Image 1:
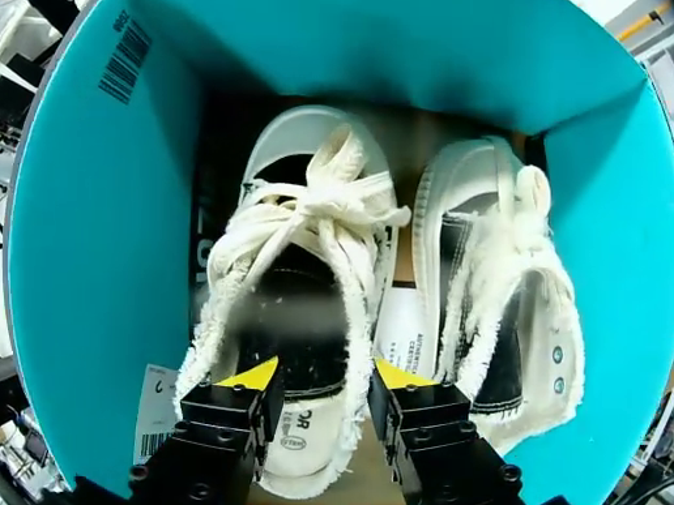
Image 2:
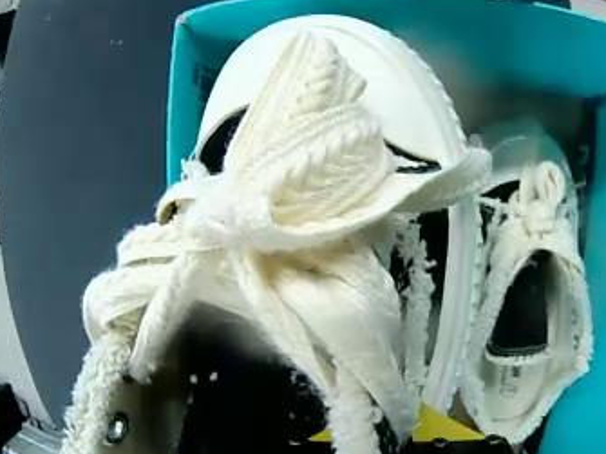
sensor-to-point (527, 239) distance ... 20.5 centimeters
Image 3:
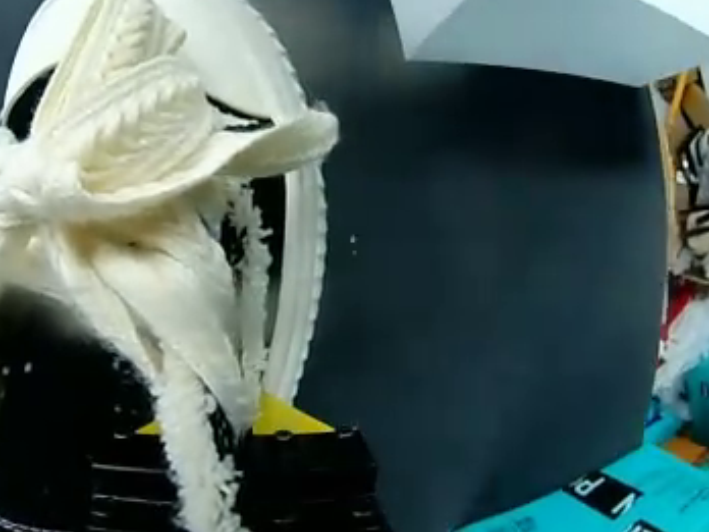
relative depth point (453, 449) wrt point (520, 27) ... 8.7 centimeters
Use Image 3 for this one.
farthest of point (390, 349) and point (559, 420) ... point (559, 420)
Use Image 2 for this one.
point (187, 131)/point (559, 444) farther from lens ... point (559, 444)
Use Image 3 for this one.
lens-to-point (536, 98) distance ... 31.7 centimeters
